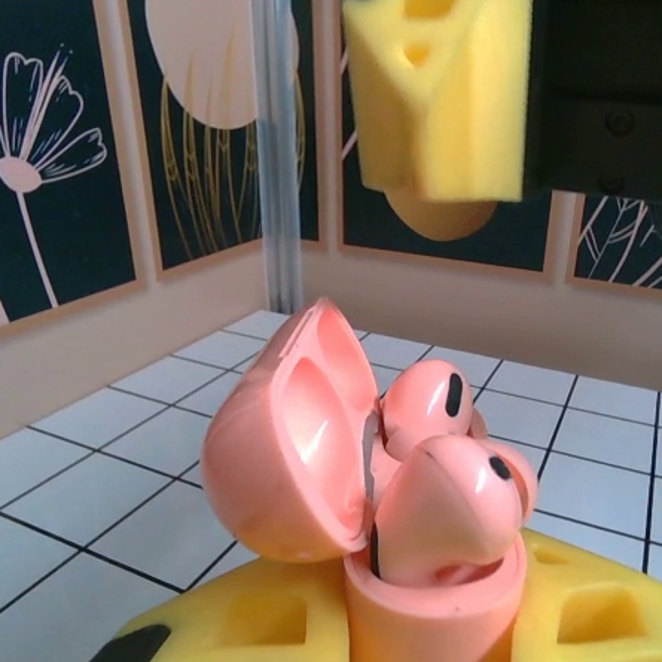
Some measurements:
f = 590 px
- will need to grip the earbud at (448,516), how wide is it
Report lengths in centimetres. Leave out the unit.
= 1.5
